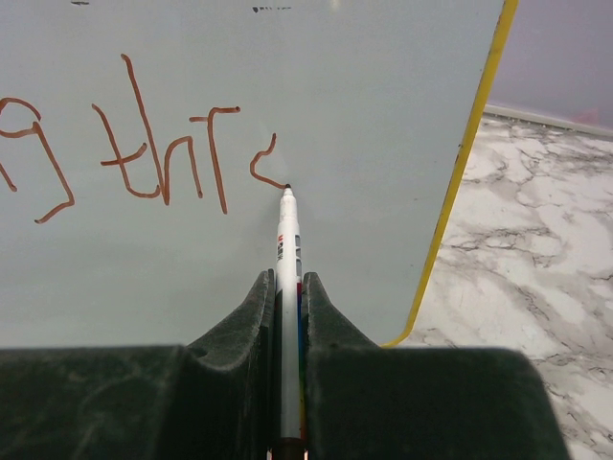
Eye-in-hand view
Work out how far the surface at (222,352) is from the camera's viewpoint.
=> 7.5 centimeters.
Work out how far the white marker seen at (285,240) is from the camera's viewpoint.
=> 15.7 centimeters.
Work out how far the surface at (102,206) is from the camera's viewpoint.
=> 18.8 centimeters.
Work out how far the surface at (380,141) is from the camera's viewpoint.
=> 18.9 centimeters.
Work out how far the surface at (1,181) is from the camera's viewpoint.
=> 17.1 centimeters.
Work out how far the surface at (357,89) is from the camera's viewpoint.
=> 17.1 centimeters.
